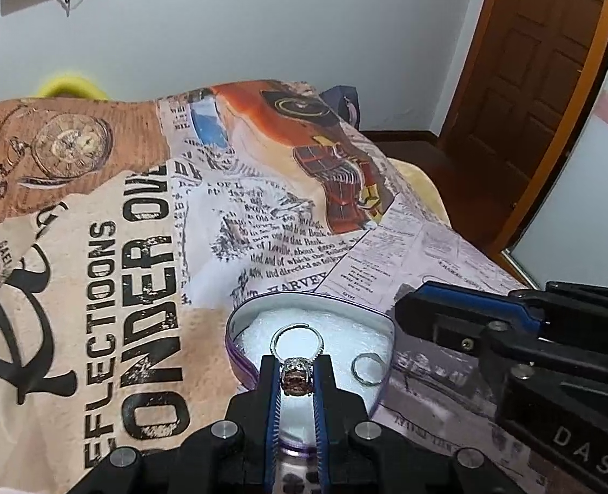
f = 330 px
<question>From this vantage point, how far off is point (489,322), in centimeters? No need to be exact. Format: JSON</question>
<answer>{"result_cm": 10}</answer>
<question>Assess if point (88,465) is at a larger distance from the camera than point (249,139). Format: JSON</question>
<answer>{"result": false}</answer>
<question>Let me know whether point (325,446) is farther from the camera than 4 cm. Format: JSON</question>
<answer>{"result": true}</answer>
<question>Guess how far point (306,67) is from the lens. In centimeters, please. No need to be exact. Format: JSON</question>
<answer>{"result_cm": 136}</answer>
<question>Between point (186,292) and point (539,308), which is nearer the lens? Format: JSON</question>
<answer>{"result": "point (539,308)"}</answer>
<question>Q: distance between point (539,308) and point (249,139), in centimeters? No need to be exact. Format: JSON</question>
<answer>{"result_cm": 47}</answer>
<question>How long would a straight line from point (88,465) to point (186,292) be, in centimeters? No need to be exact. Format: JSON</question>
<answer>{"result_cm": 13}</answer>
